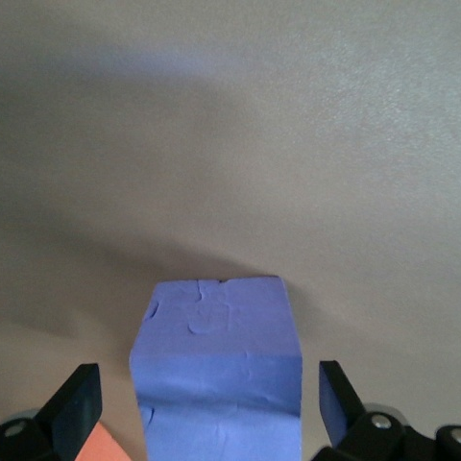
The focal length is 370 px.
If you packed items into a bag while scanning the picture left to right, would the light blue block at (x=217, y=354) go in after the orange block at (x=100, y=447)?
Yes.
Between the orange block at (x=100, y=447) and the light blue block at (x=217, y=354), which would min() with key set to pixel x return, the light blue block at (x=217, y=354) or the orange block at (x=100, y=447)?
The orange block.
